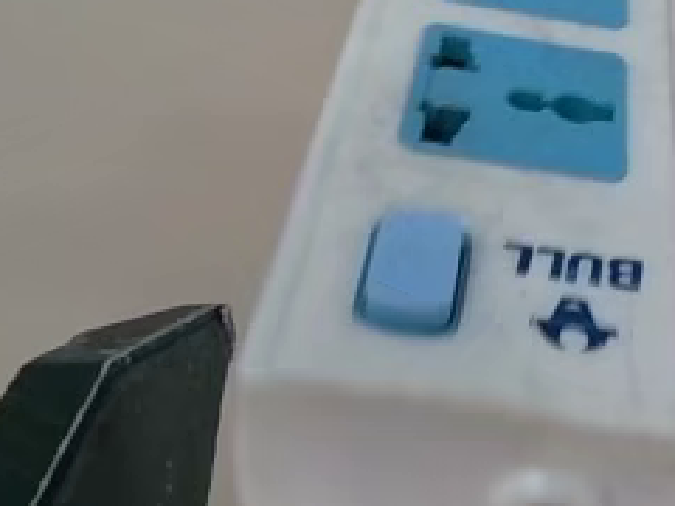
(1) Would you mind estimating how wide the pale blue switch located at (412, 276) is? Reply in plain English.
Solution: Approximately 1.2cm.
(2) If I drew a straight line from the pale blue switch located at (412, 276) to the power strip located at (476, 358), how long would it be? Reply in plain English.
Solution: I'd say 1.3cm.
